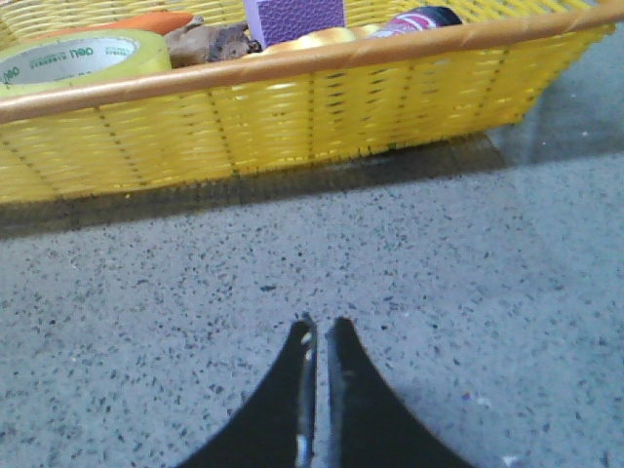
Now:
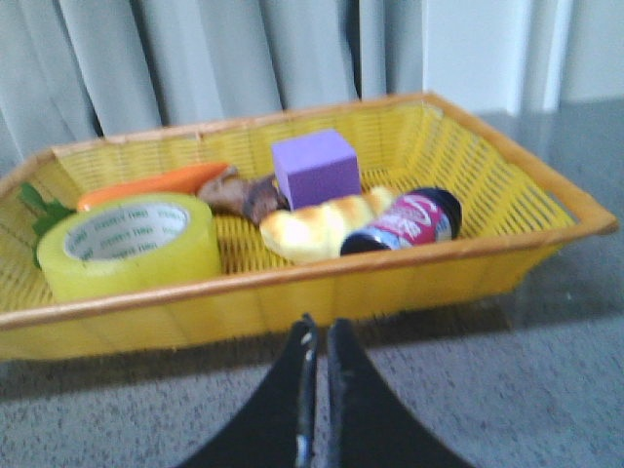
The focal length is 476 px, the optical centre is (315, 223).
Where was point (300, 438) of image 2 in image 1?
on the gripper
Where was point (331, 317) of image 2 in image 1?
[308, 151]
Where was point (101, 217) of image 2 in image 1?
[37, 52]
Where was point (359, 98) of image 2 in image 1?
out of view
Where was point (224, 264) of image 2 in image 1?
hidden
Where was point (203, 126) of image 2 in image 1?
out of view
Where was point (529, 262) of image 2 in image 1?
[549, 70]
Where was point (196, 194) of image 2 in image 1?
hidden
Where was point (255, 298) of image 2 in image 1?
[212, 112]
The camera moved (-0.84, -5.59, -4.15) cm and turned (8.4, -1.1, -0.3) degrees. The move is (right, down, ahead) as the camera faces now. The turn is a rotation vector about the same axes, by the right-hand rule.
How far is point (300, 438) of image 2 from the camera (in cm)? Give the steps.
Match in image 1: it moves with the camera, so can't triangulate
Estimated depth ≈ 6.8 cm
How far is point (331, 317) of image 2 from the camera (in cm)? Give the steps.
Match in image 1: (308, 151)
Lens distortion: small
Without the rotation = (308, 151) rotated by (-8.4, 1.1, 0.3) degrees = (317, 221)
Shift in y = 221 − 317 = -96 px
Pixels from centre = 221 − 223 = -2 px
Depth = (focal length × move down − pixels from centre × move ahead) / shift = (476 × (-5.59) − (-2) × (-4.15)) / (-96) = (-2660.84 − 8.3) / (-96) = -2669.14 / (-96) = 27.8 cm
